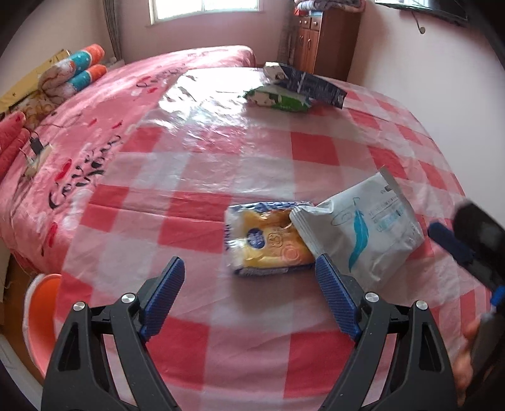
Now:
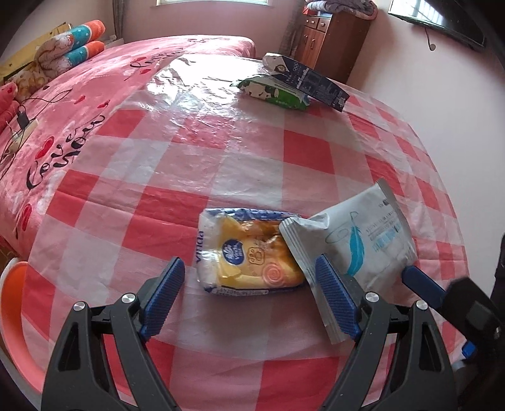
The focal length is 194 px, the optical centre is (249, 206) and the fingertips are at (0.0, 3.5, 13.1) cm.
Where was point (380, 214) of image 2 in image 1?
[382, 200]
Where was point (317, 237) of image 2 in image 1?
[324, 220]
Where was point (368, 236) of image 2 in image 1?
[371, 219]
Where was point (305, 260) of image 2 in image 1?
[314, 242]
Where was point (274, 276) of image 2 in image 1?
[292, 255]
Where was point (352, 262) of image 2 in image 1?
[357, 242]
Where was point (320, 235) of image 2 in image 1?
[326, 219]
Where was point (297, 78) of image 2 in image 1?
[296, 83]
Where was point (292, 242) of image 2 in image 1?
[301, 228]
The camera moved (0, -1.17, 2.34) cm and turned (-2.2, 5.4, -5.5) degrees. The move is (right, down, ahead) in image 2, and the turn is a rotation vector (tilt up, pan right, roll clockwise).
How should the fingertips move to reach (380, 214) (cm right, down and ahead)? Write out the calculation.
Same point in image 1: (382, 200)
Lens distortion: too large to triangulate
Estimated depth ≈ 14.0 cm
Right of the camera ≈ 11.3 cm
Down from the camera ≈ 0.7 cm
Offset = (right, down, depth) - fingertips = (11.3, 0.7, 14.0) - (0.0, 3.5, 13.1) = (11.3, -2.8, 0.9) cm
Is that point where the fingertips would close? no
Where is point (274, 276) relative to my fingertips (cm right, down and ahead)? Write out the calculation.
Same point in image 1: (292, 255)
Lens distortion: small
Without the rotation = (292, 255) rotated by (2.2, -5.4, 5.5) degrees = (268, 249)
Shift in y = 249 - 276 = -27 px
Pixels from centre = 249 - 206 = 43 px
Depth = (focal length × move down - pixels from centre × move ahead) / shift = (194 × (-1.17) - 43 × 2.34) / (-27) = (-226.98 - 100.62) / (-27) = -327.6 / (-27) = 12.1 cm
Right of the camera ≈ 1.6 cm
Down from the camera ≈ 4.6 cm
Offset = (right, down, depth) - fingertips = (1.6, 4.6, 12.1) - (0.0, 3.5, 13.1) = (1.6, 1.1, -1.0) cm
Is that point where the fingertips would close? yes
